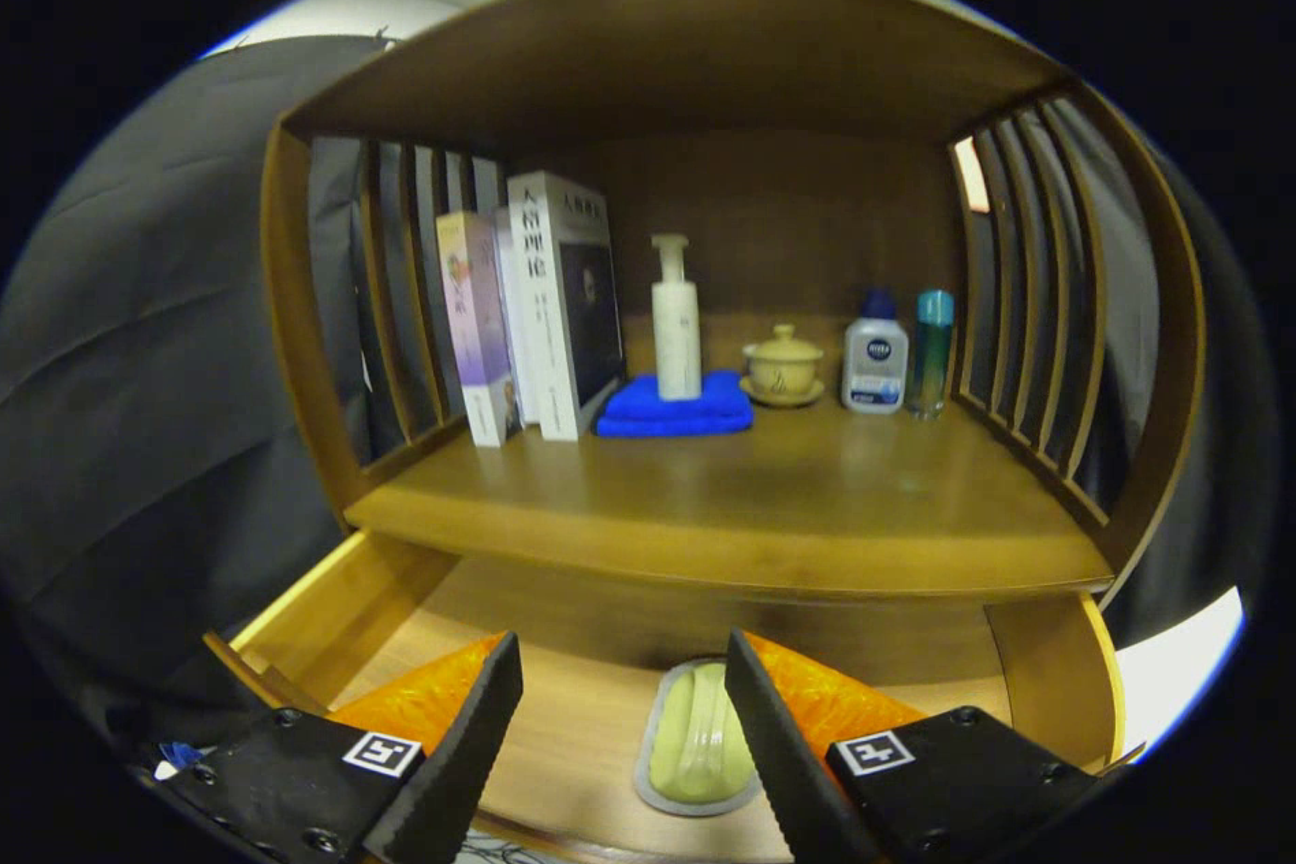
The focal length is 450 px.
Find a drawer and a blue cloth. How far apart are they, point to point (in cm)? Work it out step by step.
Drawer: at (394, 602), depth ≈ 32.5 cm
Blue cloth: at (637, 414), depth ≈ 39.0 cm
Gap in the image plane ≈ 27.6 cm
Depth gap = 39.0 − 32.5 = 6.5 cm
Distance = √(gap in the image plane² + depth gap²) = √(27.6² + 6.5²) = 28.4 cm
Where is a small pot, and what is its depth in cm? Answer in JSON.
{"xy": [782, 360], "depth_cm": 39.4}
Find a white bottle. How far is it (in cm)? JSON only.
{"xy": [874, 373], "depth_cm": 37.7}
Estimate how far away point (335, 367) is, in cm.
75.5
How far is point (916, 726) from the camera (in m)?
0.065
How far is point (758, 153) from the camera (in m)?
0.369
